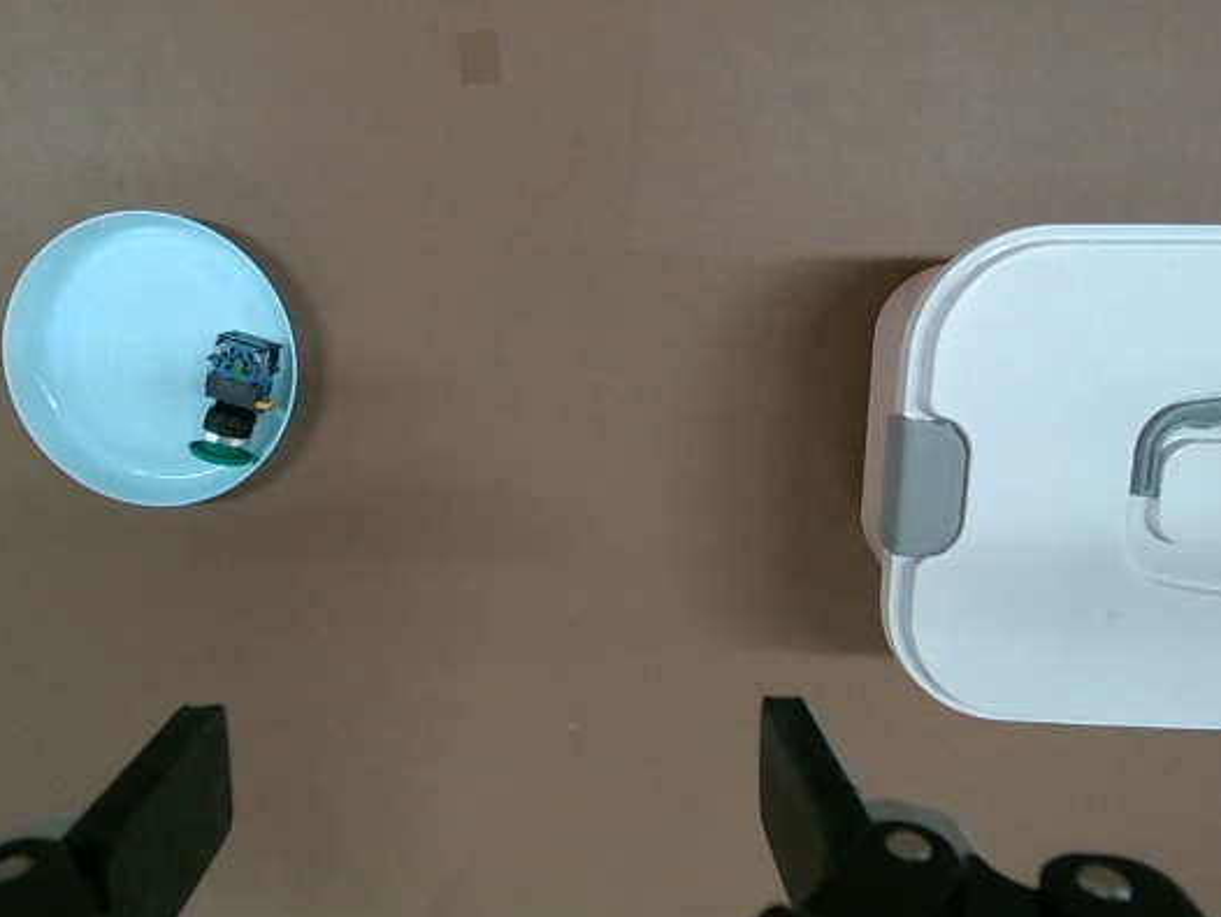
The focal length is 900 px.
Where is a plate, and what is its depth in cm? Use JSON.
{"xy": [119, 309], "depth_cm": 56.6}
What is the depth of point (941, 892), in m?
0.096
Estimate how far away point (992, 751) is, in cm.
59.1
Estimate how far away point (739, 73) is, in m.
0.529
